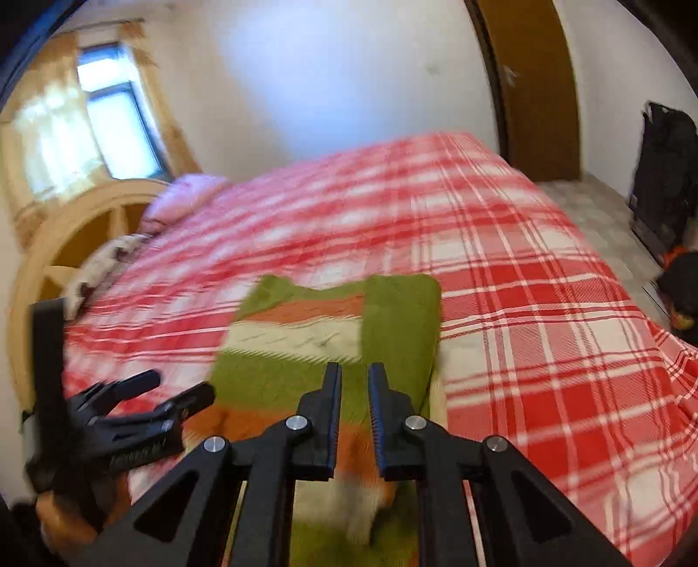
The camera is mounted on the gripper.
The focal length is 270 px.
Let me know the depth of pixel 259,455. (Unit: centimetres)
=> About 6.0cm.
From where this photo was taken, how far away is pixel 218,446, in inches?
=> About 2.4in.
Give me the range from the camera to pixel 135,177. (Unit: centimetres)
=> About 121.0cm.
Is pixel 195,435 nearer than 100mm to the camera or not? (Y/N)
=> N.
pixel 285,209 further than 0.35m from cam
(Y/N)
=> Y.
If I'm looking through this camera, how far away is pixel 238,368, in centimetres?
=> About 21.9cm.
